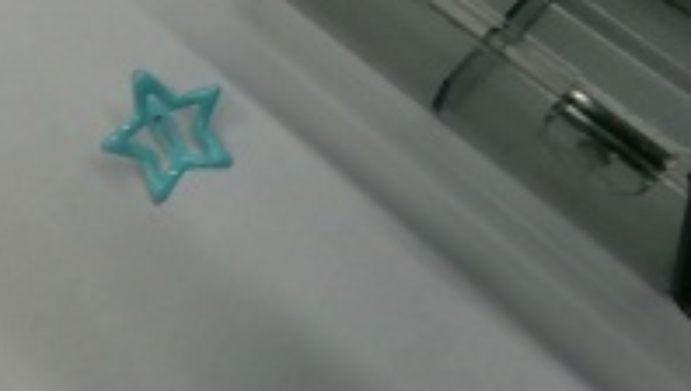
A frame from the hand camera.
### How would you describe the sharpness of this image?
The image is rather blurry and lacks fine detail.

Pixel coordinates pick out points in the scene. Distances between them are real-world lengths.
### Can you estimate how far the spot at pixel <68, 155> is from the spot at pixel <340, 29>? Answer in a sentence.
The distance from the spot at pixel <340, 29> to the spot at pixel <68, 155> is 0.071 metres.

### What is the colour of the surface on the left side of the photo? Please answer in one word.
Grey

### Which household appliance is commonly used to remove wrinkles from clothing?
A clothes iron

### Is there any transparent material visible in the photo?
Yes, there is transparent material at the upper right.

### How far does the camera sit from the small teal star at pixel <162, 137>? Answer in a sentence.
The range from the camera to the small teal star at pixel <162, 137> is 0.172 metres.

